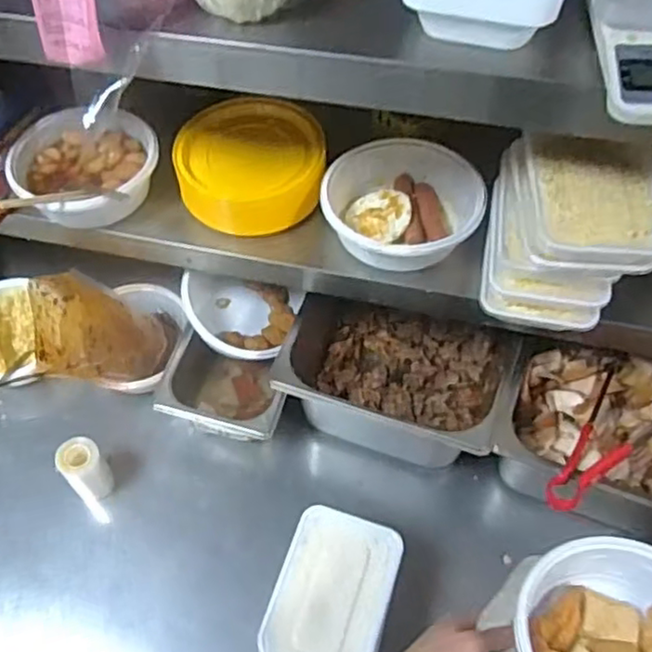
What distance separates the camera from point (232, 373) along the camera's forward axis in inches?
36.55

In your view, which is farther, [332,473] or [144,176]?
[332,473]

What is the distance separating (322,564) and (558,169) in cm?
44.5

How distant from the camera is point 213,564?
803 millimetres

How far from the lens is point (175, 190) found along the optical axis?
0.819 metres

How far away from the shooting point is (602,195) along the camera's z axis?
24.39 inches

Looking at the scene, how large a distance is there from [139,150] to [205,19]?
0.863 ft

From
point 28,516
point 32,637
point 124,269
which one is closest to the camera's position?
point 32,637

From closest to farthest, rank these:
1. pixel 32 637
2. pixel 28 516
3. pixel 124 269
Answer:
1. pixel 32 637
2. pixel 28 516
3. pixel 124 269

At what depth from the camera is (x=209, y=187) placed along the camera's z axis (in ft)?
2.540

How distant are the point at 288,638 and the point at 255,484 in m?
0.252

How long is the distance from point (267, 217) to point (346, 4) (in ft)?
0.766

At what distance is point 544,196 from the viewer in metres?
0.614

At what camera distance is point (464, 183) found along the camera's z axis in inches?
30.08

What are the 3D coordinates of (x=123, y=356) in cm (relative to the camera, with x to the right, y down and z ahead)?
(-27.2, 4.2, 87.9)

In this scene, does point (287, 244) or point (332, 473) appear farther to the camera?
point (332, 473)

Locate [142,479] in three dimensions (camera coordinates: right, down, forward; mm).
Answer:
(-249, 208, 869)

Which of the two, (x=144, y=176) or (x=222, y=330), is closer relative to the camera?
(x=144, y=176)

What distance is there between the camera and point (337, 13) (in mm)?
625

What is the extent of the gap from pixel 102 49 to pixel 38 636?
64.6 cm

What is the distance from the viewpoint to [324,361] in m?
0.934

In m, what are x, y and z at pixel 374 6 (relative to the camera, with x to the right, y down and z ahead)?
(0.041, -0.281, 0.637)

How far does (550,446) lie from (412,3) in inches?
20.63
